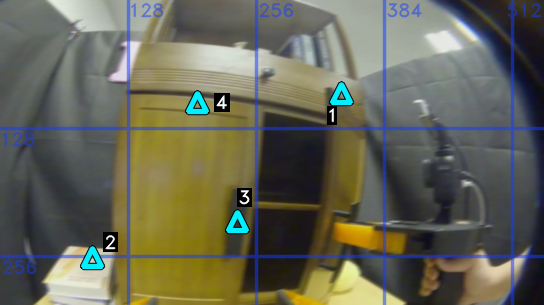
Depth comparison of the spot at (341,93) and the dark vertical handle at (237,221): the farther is the spot at (341,93).
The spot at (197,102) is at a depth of 41.1 cm.
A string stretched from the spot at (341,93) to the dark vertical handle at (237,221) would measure 44.7 cm.
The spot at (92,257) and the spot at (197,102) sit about 60.0 cm from each other.
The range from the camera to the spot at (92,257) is 40.6 cm.
